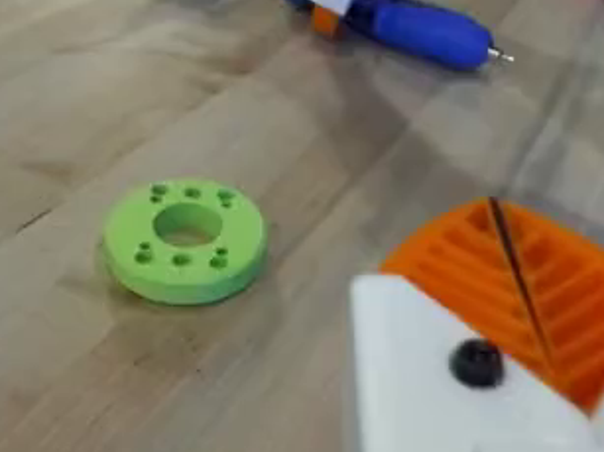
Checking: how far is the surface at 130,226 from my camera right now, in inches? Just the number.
15.5

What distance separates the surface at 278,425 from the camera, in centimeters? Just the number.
33.2

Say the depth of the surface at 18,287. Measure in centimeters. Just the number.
37.8

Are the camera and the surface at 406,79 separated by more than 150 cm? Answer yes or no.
No.

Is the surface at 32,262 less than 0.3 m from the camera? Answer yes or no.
No.

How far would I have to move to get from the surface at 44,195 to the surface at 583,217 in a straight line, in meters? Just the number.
0.350

